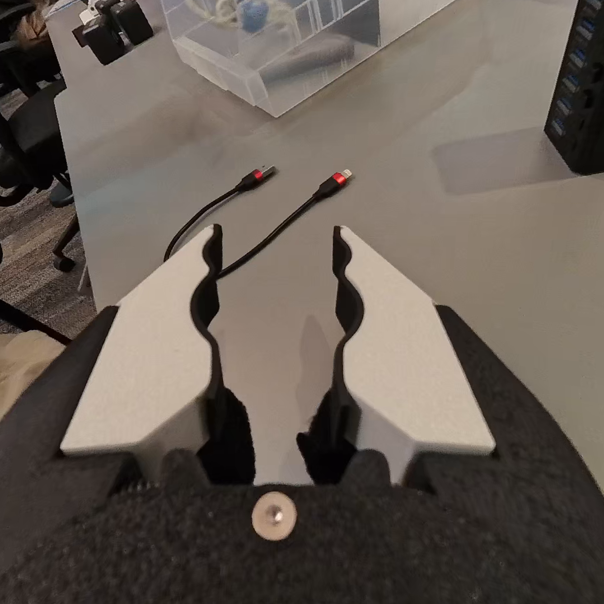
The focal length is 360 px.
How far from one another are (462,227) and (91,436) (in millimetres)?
213

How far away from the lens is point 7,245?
1668 millimetres

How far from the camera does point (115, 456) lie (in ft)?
0.204

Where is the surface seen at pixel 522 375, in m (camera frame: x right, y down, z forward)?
(0.096, 0.031, 0.170)

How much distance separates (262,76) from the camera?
0.973 feet

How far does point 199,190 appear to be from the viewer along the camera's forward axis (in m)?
0.311

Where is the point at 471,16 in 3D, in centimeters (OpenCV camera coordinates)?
(16.3, -27.8, 33.6)

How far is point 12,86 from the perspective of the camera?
1662mm

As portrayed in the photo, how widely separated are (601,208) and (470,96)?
0.136 meters

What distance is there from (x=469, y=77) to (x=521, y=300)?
0.210 meters

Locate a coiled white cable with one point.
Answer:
(237, 5)

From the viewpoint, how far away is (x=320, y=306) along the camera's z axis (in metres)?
0.216

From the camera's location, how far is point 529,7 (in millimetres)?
317

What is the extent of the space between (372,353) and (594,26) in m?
0.206

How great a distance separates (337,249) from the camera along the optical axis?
12.6 cm
